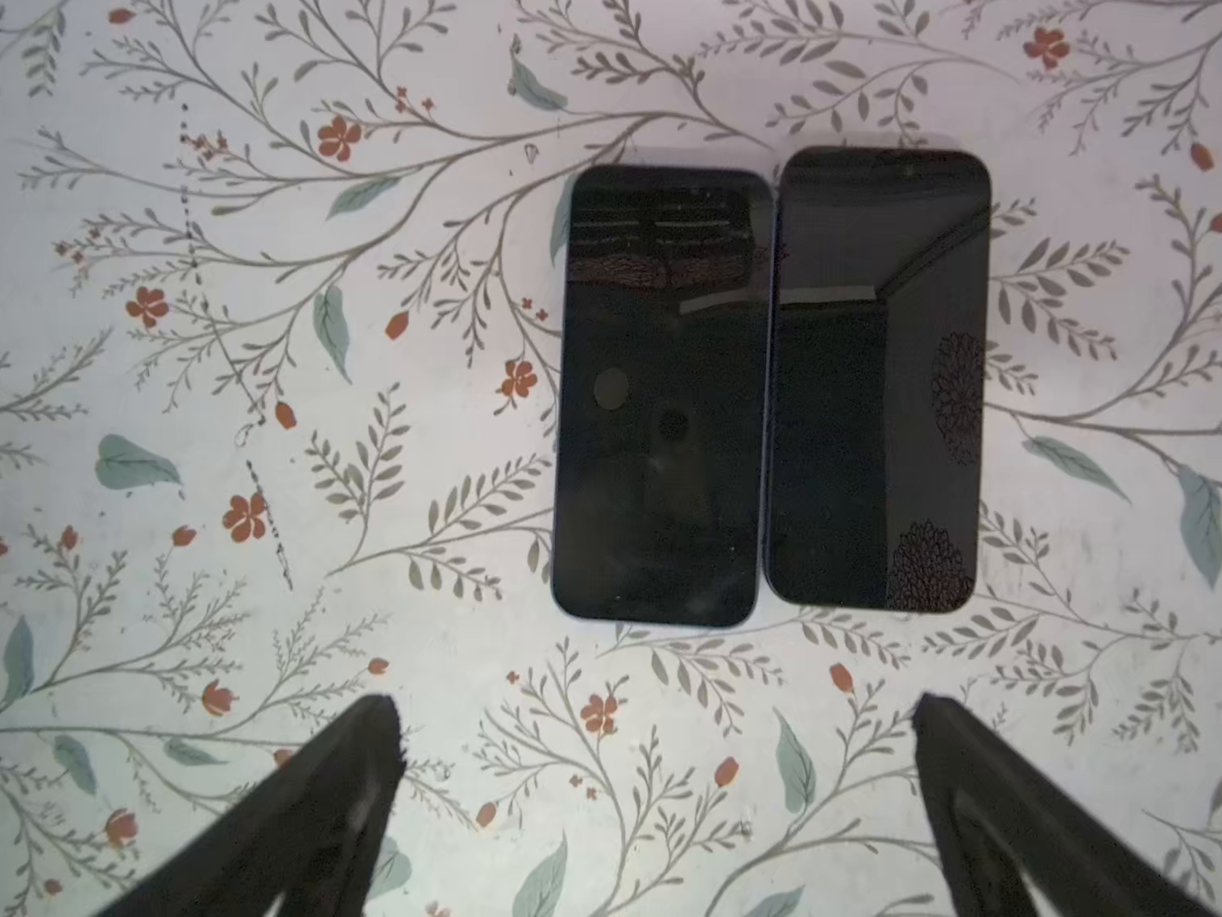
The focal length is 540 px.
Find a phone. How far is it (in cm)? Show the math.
Pixel: (656, 519)
Edges: (561, 391), (763, 400)
Size in the image = sqrt((763 - 561)^2 + (400 - 391)^2) = 202 px
Real size: about 7.1 cm
Distance from the camera = focal length * real size / size in the image = 540 * 7.1 / 202 = 19.0 cm
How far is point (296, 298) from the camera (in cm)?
19.9
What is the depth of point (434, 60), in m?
0.203
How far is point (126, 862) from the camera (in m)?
0.192
